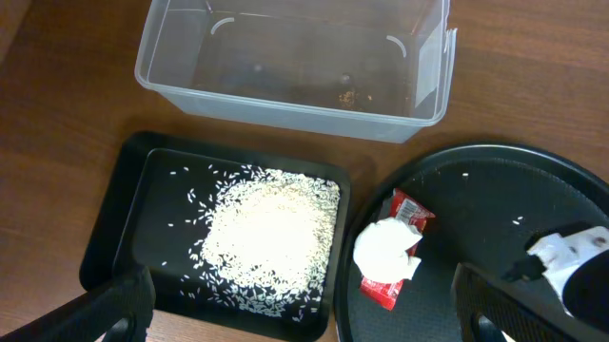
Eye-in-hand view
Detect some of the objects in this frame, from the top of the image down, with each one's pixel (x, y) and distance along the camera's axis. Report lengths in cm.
1. clear plastic container: [371, 69], 41.4 cm
2. black round tray: [488, 200], 36.8 cm
3. red wrapper: [402, 206], 35.1 cm
4. black rectangular tray: [140, 221], 37.7 cm
5. crumpled white tissue: [380, 254], 32.5 cm

